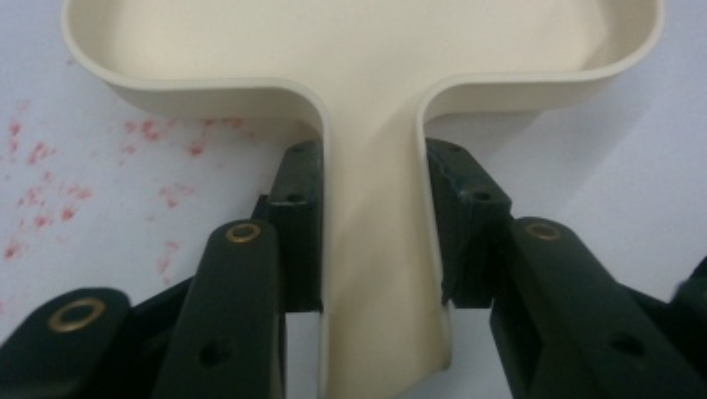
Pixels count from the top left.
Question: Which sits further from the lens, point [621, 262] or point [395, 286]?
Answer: point [621, 262]

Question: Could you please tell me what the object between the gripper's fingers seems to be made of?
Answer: It seems to be made of smooth, rigid plastic.

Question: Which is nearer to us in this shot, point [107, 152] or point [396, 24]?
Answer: point [396, 24]

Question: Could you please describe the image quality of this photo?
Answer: Slightly soft and grainy, with muted lighting

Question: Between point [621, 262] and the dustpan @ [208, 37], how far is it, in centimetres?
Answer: about 15.7 centimetres

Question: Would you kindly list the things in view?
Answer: A cream dustpan-like object, dark gripper fingers, a white surface with red marks

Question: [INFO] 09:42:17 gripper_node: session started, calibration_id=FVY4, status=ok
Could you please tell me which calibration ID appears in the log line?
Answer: FVY4

